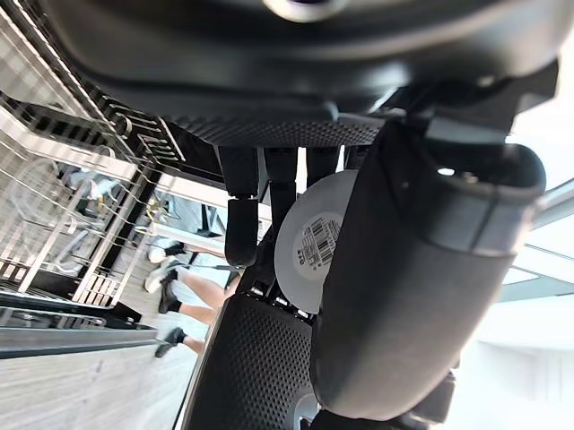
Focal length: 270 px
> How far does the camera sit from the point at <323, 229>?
Around 10.4 centimetres
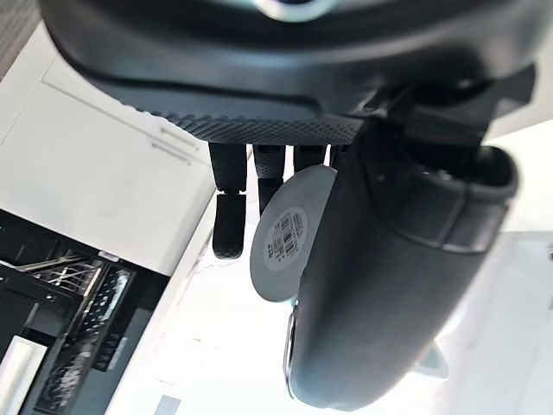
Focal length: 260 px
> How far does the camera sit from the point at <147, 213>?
Around 86.9 centimetres
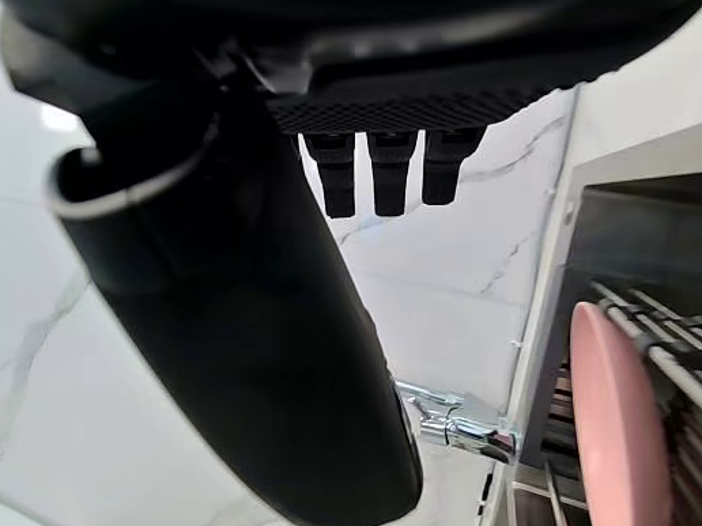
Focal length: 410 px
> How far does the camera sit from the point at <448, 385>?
Around 59.1 centimetres
